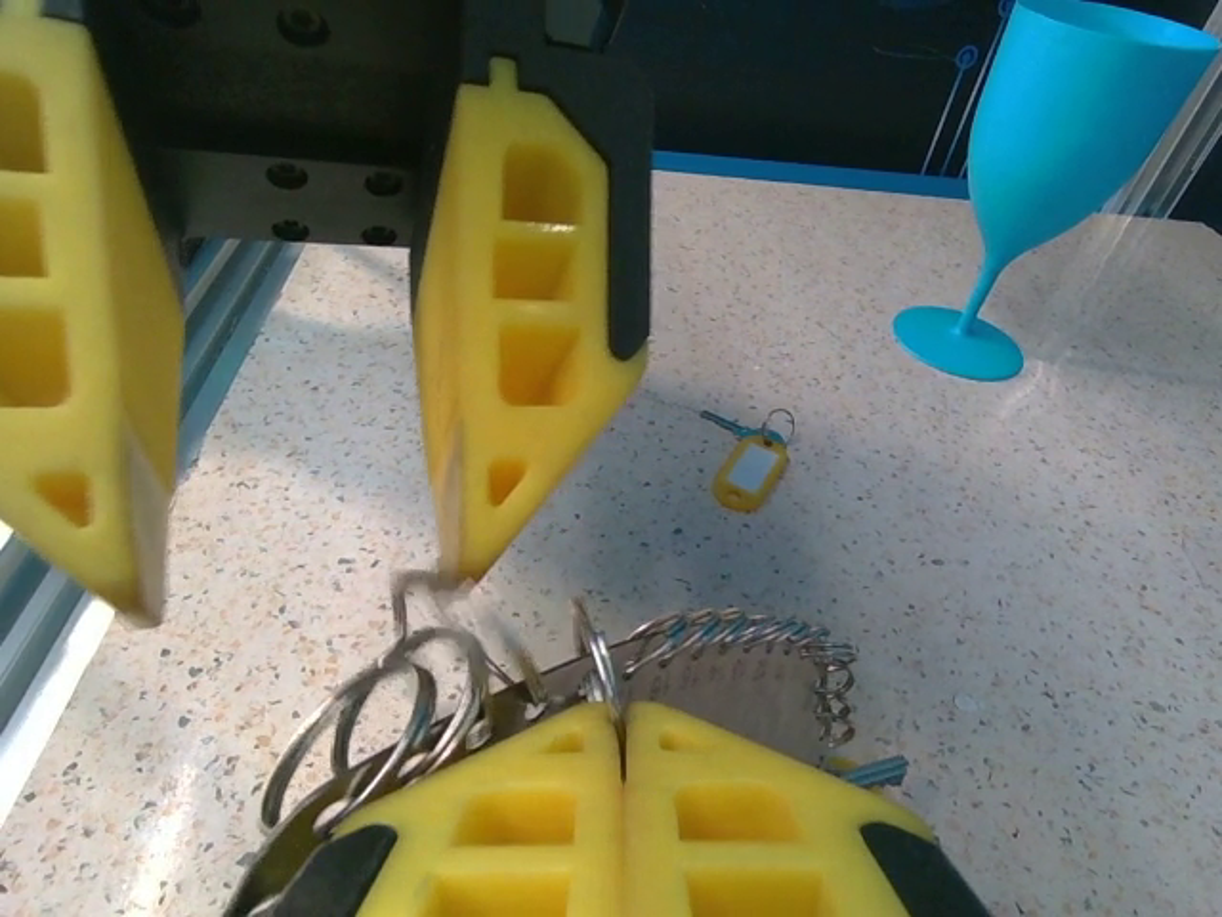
If a robot misplaced the blue goblet onto the yellow tag @ (753,469)'s location, which direction in the image fixes it, right or left?
Answer:
right
Suppose a camera move to centre the blue goblet is too large. Which side of centre will the blue goblet end up on, left or right?
Answer:
left
